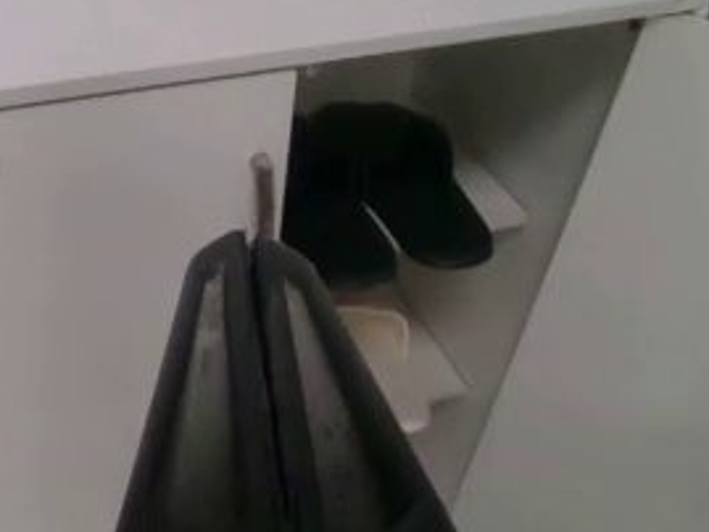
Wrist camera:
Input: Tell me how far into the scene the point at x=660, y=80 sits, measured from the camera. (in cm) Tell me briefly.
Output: 56.8 cm or so.
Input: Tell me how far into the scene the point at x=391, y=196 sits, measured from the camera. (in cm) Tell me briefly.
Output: 69.5 cm or so.
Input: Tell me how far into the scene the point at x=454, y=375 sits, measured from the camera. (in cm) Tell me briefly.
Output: 86.5 cm or so.
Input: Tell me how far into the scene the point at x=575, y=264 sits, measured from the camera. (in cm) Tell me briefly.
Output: 66.4 cm or so.
